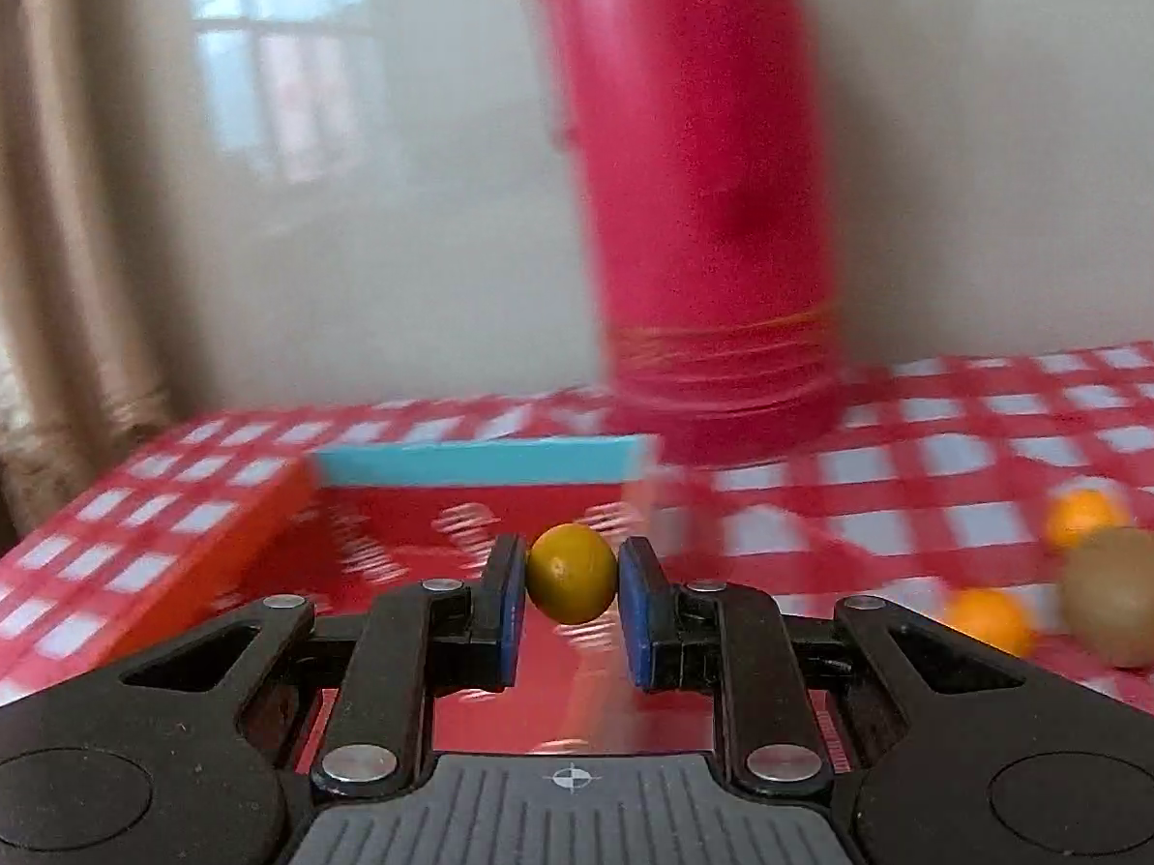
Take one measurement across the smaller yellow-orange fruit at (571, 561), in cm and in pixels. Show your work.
Physical span: about 2.1 cm
Endpoints: (571, 523), (571, 624)
Span in the image = 624 - 523 = 101 px
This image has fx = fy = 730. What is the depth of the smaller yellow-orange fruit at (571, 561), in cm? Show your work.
Distance from the camera = focal length * physical span / span in the image = 730 * 2.1 / 101 = 15.2 cm
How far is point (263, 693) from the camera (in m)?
0.075
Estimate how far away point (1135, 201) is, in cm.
41.5
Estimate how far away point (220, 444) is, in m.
0.540
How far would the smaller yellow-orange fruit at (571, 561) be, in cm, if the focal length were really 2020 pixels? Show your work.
Distance from the camera = focal length * physical span / span in the image = 2020 * 2.1 / 101 = 42.0 cm
